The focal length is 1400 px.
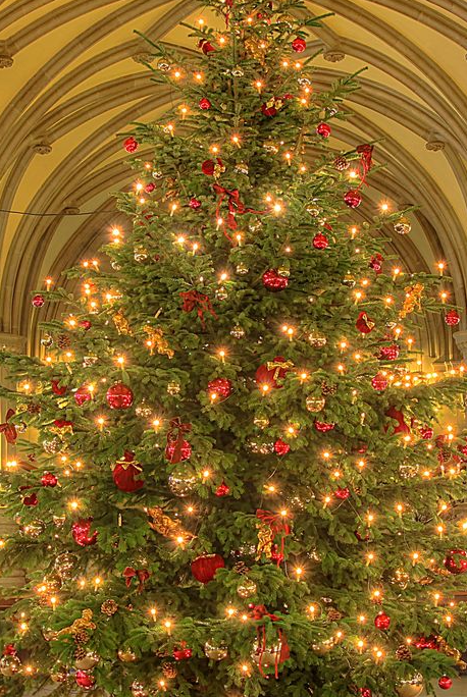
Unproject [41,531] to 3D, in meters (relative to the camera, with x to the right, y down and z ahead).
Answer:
(-1.01, 0.97, 7.37)

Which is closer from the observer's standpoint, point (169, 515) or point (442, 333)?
point (169, 515)

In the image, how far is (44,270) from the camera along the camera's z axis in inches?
1006

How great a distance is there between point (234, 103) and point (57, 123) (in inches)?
531

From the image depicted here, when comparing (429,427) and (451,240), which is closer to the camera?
(429,427)

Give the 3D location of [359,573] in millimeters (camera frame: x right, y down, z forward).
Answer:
(667, 1191, 7382)

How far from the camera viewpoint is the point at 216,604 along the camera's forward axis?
7.23 meters

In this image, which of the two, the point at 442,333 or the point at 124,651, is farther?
the point at 442,333

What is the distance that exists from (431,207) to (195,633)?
16231 millimetres

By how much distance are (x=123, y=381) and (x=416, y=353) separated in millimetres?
1966

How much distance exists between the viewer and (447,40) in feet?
58.7

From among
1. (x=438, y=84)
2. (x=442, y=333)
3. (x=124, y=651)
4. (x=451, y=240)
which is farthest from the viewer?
(x=442, y=333)

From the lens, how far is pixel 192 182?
7.79 metres

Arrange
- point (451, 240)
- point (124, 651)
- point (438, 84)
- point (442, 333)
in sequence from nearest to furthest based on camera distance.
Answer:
1. point (124, 651)
2. point (438, 84)
3. point (451, 240)
4. point (442, 333)

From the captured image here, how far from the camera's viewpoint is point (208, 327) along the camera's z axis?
762cm

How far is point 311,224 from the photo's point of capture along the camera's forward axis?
7512 mm

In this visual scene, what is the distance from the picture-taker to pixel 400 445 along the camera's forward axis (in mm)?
7535

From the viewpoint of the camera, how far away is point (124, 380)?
7107 millimetres

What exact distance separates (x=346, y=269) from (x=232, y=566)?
5.66 ft

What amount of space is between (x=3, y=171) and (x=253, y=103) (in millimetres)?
11899

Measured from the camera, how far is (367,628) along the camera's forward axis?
7.21 meters

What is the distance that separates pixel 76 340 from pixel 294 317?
120cm

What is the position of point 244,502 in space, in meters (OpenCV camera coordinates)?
(0.06, 0.84, 7.59)
